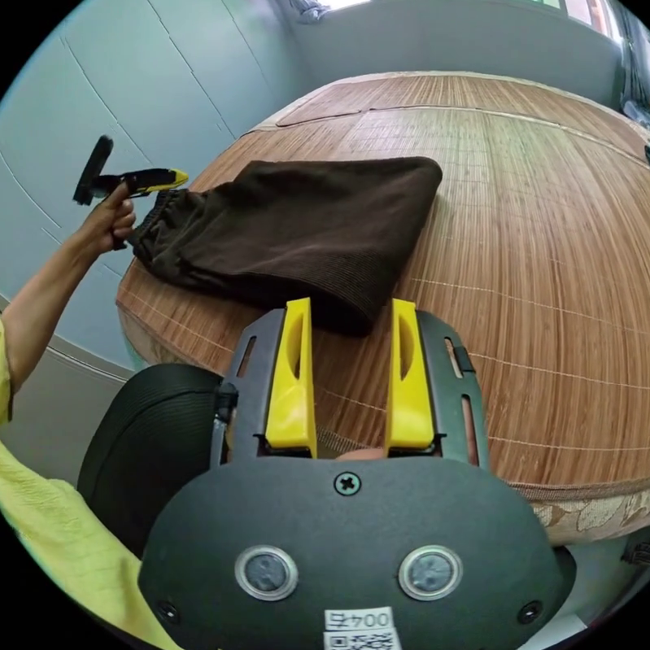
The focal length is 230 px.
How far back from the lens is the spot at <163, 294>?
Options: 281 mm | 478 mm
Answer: 478 mm
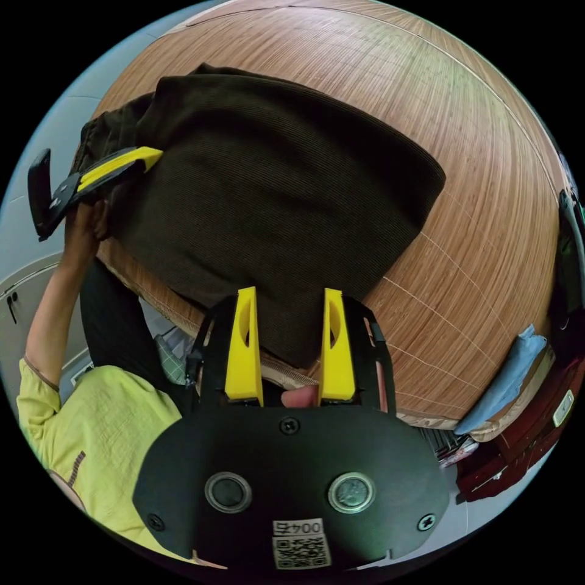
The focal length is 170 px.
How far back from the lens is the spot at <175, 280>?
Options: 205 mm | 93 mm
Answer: 205 mm
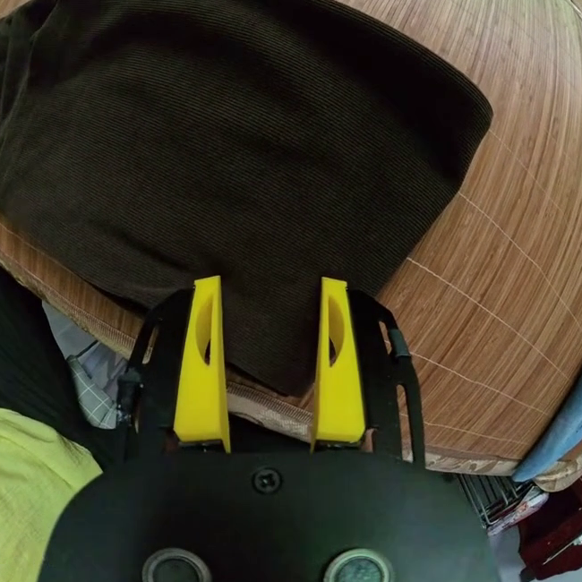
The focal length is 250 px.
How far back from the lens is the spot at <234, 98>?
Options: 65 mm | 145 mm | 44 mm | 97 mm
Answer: 145 mm
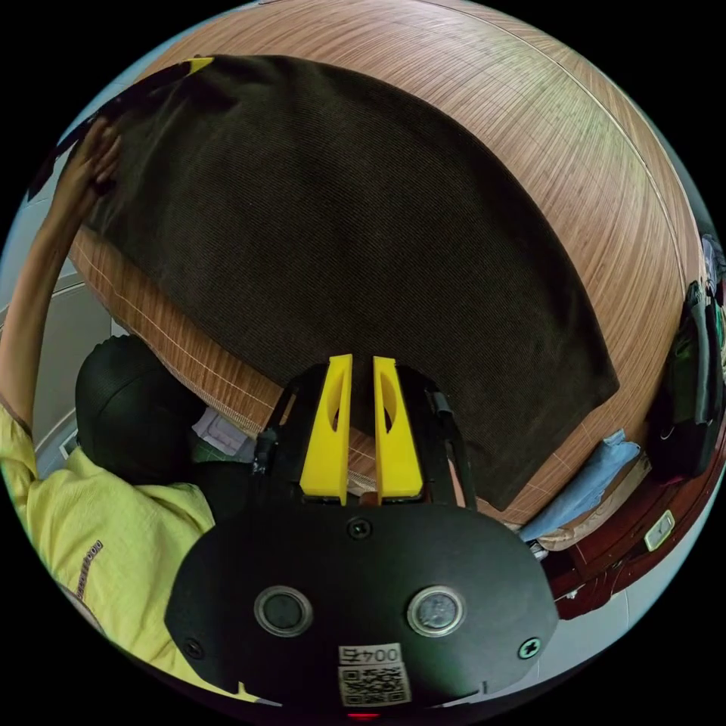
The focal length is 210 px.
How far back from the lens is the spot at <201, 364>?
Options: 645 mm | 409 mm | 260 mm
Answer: 260 mm
